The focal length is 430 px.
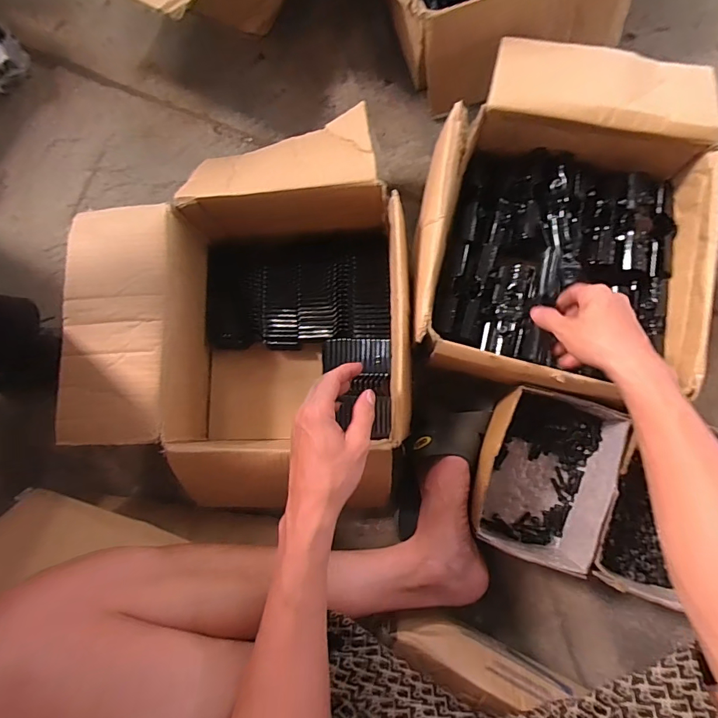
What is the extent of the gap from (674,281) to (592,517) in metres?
0.314

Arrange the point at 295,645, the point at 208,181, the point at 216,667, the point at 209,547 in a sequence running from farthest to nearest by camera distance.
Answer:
the point at 208,181 > the point at 209,547 > the point at 216,667 > the point at 295,645

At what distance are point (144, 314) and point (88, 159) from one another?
410 mm

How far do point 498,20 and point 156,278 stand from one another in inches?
22.18

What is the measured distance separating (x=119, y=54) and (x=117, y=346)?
57.3 centimetres

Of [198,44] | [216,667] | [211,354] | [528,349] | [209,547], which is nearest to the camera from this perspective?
[216,667]

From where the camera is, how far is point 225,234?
631 mm

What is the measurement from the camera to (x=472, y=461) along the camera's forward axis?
55.1 centimetres

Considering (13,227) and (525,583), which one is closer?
(525,583)

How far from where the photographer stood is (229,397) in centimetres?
64.2

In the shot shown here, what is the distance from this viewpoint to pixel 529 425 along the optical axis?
1.927 feet

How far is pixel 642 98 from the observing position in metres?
0.520

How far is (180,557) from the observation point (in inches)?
15.68

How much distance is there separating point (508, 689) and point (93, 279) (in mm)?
676

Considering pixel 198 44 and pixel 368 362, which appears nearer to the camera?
pixel 368 362

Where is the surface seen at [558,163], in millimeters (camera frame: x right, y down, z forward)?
(270, -264, 579)

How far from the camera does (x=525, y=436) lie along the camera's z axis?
591 mm

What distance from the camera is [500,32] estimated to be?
0.586 meters

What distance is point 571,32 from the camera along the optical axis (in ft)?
1.979

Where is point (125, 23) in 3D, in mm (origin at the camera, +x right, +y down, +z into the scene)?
(-409, -588, 752)

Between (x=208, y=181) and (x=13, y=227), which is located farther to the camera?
(x=13, y=227)

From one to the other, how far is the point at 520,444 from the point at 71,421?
0.578 meters

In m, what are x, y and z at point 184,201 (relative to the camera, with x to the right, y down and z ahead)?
(-0.224, -0.202, 0.548)
